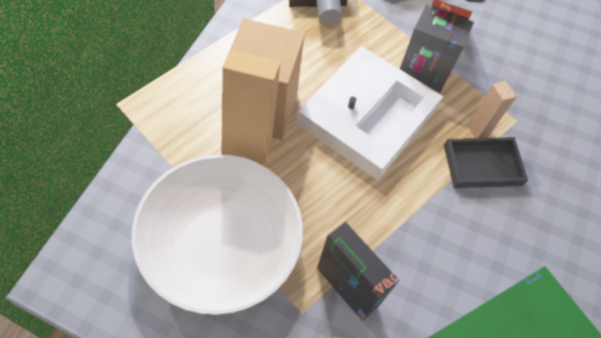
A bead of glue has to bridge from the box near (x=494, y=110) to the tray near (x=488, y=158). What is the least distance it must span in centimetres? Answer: about 0.5 cm
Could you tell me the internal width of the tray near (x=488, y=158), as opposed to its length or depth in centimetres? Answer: about 4.5 cm
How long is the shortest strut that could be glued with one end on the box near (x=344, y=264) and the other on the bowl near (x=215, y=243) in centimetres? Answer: about 1.9 cm
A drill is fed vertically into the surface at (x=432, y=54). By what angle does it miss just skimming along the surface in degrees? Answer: about 0°
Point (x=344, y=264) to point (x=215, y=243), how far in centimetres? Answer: about 13.6 cm
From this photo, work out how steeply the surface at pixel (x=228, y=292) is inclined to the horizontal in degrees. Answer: about 35°
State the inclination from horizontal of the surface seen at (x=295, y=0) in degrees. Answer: about 90°
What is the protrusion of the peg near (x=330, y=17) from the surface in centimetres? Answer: about 4.8 cm
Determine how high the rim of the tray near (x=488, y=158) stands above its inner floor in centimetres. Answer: about 1.0 cm
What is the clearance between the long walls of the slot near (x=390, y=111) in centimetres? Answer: about 3.6 cm
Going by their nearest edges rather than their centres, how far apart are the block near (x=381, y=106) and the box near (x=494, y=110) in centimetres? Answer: about 3.7 cm
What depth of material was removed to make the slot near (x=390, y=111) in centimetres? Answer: about 1.9 cm
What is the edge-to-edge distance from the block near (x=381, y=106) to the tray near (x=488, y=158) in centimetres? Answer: about 3.0 cm
